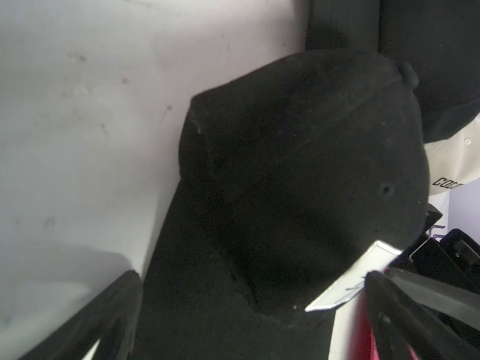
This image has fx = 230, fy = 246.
**gripper pushed 43 centimetres where it points... still short of the cap located at 463,156? Format: JSON**
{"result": false}

**Would lining up on the cap located at 463,156 mean heading right? Format: JSON**
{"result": true}

